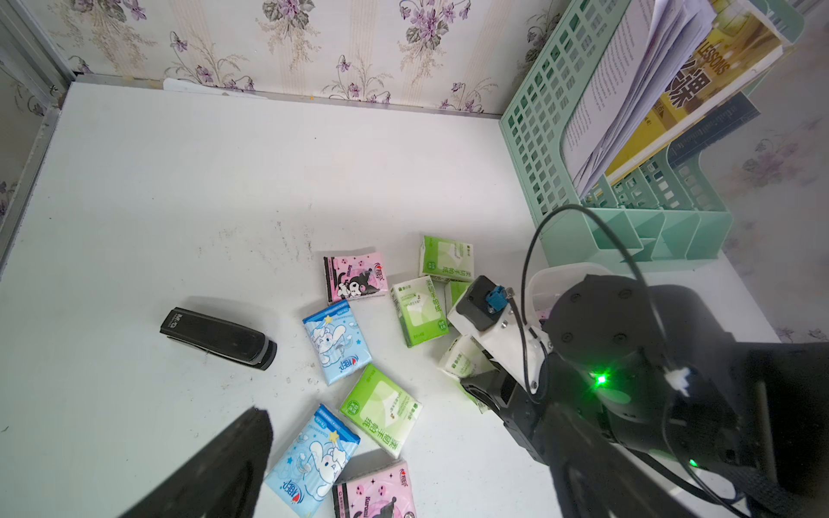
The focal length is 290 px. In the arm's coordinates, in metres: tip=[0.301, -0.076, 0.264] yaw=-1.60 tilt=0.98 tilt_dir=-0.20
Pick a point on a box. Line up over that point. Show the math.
Box: at (378, 405)
Going straight down, the gripper lands at: (352, 421)
Gap right in the image ≈ 0.025 m
Gap up in the image ≈ 0.014 m
Image right, in the arm's axes = (cos(yaw), sin(yaw)) = (cos(-1.60), sin(-1.60)) = (-0.029, -1.000)
Image up, in the arm's axes = (-sin(yaw), cos(yaw)) = (1.000, -0.029)
Move = gap right × image right + gap up × image up = 0.025 × (-0.029, -1.000) + 0.014 × (1.000, -0.029) = (0.013, -0.025) m
Target = tip + move = (0.301, -0.076) + (0.013, -0.025) = (0.314, -0.101) m
Length of the move = √(0.013² + (-0.025)²) = 0.028 m
Lined up before moving (within 0.02 m)? 0.028 ≥ 0.02, so no
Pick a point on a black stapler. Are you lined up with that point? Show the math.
Black stapler: at (226, 339)
Going straight down, the gripper lands at: (352, 421)
Gap right in the image ≈ -0.130 m
Gap up in the image ≈ 0.066 m
Image right, in the arm's axes = (cos(yaw), sin(yaw)) = (cos(-1.60), sin(-1.60)) = (-0.029, -1.000)
Image up, in the arm's axes = (-sin(yaw), cos(yaw)) = (1.000, -0.029)
Move = gap right × image right + gap up × image up = -0.130 × (-0.029, -1.000) + 0.066 × (1.000, -0.029) = (0.070, 0.128) m
Target = tip + move = (0.301, -0.076) + (0.070, 0.128) = (0.371, 0.052) m
Length of the move = √(0.070² + 0.128²) = 0.146 m
Lined up (within 0.02 m)? 0.146 ≥ 0.02, so no
